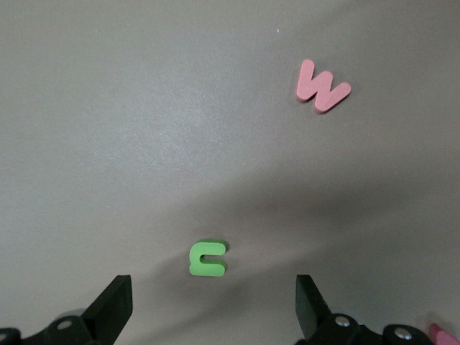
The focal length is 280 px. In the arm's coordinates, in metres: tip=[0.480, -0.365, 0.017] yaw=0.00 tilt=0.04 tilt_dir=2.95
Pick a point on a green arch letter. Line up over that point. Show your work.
Green arch letter: at (202, 266)
Spot straight below the gripper: (217, 266)
Offset right in the image ≈ -0.011 m
Offset up in the image ≈ 0.001 m
Image right, in the arm's axes = (cos(yaw), sin(yaw)) = (cos(0.00), sin(0.00)) = (1.000, 0.000)
Image up, in the arm's axes = (-sin(yaw), cos(yaw)) = (0.000, 1.000)
Move = offset right * image right + offset up * image up = -0.011 * (1.000, 0.000) + 0.001 * (0.000, 1.000) = (-0.011, 0.001) m
Goal = tip + move = (0.480, -0.365) + (-0.011, 0.001) = (0.469, -0.364) m
Distance to move = sqrt((-0.011)^2 + 0.001^2) = 0.011 m
Lined up to begin with (within 0.02 m)? 0.011 < 0.02, so yes
